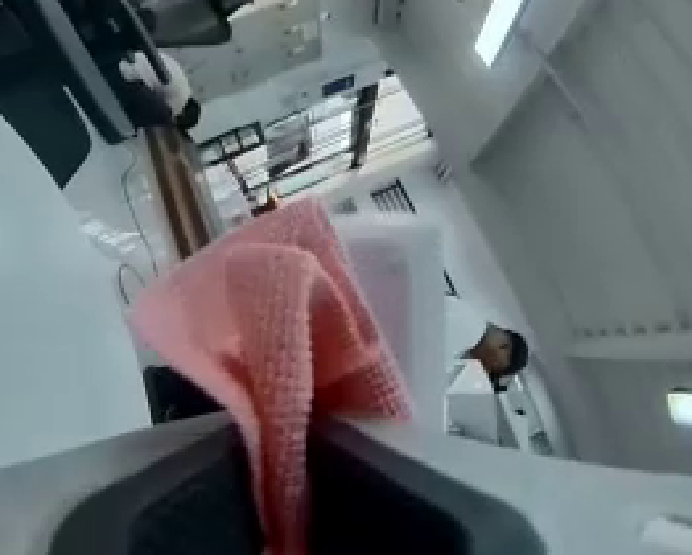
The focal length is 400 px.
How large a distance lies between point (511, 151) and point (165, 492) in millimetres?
3657

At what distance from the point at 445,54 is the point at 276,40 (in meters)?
1.531

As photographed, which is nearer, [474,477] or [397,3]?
[474,477]

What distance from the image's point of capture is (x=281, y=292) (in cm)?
9.9

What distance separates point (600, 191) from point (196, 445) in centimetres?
304.1

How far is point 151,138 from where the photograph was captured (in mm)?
3011

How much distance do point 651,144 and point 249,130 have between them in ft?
11.943

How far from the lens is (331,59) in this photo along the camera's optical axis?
12.409 feet

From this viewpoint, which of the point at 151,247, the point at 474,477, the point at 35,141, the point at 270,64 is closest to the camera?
the point at 474,477

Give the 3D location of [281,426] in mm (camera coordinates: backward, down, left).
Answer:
(-97, 37, 15)

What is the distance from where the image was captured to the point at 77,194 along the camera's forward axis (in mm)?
1704

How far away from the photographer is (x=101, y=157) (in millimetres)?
2097

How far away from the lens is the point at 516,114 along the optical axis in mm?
2872

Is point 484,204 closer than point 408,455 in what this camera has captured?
No

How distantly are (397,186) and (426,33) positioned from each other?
1.751 m

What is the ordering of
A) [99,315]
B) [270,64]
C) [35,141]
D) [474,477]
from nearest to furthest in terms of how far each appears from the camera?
[474,477], [99,315], [35,141], [270,64]

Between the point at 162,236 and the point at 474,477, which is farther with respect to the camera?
the point at 162,236

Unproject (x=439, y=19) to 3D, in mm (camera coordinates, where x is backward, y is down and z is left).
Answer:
(-3053, -2213, -889)

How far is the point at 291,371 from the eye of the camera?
0.322 feet

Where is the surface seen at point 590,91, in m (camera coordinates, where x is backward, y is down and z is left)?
(-2.124, -1.070, -1.526)

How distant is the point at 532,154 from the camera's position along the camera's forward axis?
2.992 m

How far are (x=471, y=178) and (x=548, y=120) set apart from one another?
1191 mm

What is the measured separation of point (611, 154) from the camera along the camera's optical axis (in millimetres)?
2238
